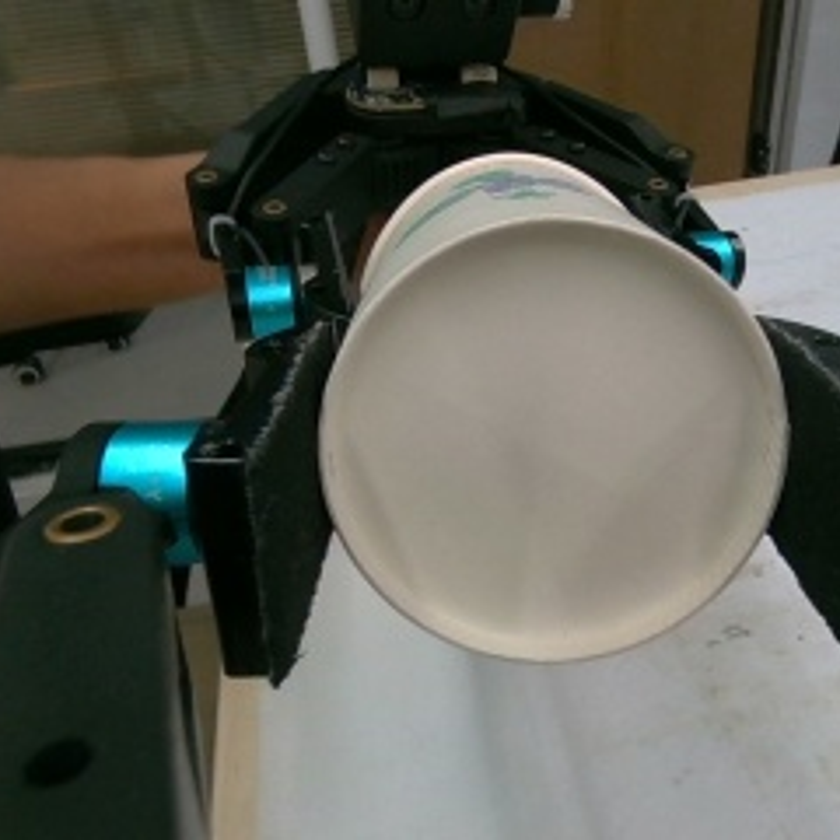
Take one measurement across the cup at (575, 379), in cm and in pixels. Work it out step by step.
Actual size ≈ 5.3 cm
Edges: (401, 612), (676, 245)
Size in the image = √((676 − 401)² + (612 − 245)²) = 459 px
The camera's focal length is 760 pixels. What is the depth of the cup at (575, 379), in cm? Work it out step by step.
Depth = focal length × actual size / size in the image = 760 × 5.3 / 459 = 8.8 cm
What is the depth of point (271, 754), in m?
0.238
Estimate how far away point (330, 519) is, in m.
0.092
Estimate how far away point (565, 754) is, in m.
0.229
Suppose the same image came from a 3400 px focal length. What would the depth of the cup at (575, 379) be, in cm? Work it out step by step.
Depth = focal length × actual size / size in the image = 3400 × 5.3 / 459 = 39.3 cm
